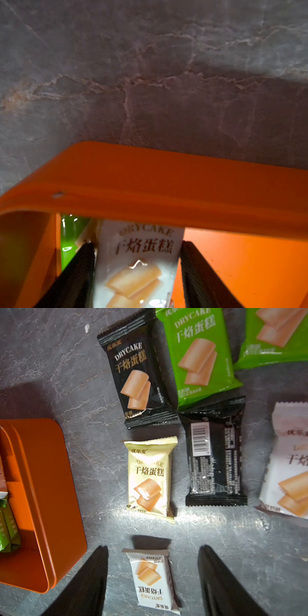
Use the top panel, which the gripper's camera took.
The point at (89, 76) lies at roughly 8.9 centimeters from the camera.
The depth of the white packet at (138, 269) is 8.0 centimeters.
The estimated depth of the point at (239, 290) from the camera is 13.5 centimeters.
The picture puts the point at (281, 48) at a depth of 9.3 centimeters.
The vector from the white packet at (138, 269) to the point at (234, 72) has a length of 10.3 centimeters.
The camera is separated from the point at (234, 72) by 9.4 centimeters.
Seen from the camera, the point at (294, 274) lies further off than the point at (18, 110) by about 4.3 centimeters.
